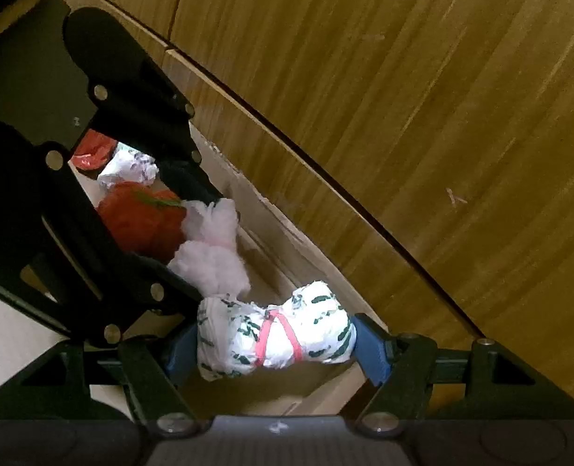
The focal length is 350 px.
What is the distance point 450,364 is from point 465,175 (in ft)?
0.198

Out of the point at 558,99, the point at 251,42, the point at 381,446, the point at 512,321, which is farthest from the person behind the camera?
the point at 251,42

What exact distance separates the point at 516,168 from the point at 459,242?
3.4 centimetres

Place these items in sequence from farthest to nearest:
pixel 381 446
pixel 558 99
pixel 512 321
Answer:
1. pixel 512 321
2. pixel 558 99
3. pixel 381 446

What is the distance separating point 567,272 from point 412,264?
63 millimetres

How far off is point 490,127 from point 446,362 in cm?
7.1

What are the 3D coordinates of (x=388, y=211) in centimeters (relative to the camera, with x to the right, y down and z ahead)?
(3.9, -0.8, 12.9)

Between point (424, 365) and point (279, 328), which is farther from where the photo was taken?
point (279, 328)

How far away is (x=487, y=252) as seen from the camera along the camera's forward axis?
0.346 ft

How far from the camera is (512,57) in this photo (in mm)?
78

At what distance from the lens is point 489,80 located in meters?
0.086

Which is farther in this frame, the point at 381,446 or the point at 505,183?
the point at 505,183

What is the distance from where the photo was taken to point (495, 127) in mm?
91

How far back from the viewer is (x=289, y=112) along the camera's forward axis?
0.478 feet

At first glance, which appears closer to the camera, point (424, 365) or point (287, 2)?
point (424, 365)

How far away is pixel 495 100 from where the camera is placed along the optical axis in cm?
8.8

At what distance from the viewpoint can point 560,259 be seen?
0.087 meters

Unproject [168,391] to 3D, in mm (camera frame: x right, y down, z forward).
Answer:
(-26, 35, 68)

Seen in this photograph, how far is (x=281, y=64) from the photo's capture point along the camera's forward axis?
0.138 meters

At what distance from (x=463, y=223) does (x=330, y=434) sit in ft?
0.282

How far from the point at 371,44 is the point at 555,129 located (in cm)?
6.9

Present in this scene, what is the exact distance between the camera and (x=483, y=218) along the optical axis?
0.103 meters

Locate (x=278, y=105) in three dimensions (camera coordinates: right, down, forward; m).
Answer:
(-0.004, -0.057, 0.148)
